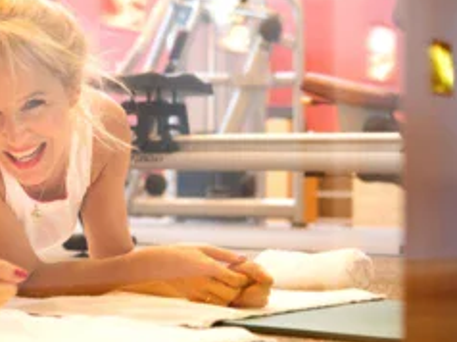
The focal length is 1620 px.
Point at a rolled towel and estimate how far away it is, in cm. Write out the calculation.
Pixel: (317, 269)
Edge pixels: (254, 260), (373, 271)
Span in the image = sqrt((373 - 254)^2 + (271 - 260)^2) = 120 px
Physical span ≈ 23.7 cm
Distance = focal length * physical span / span in the image = 1620 * 23.7 / 120 = 319.9 cm
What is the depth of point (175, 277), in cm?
288.2
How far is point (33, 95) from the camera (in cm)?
267.0
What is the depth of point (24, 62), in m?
2.657
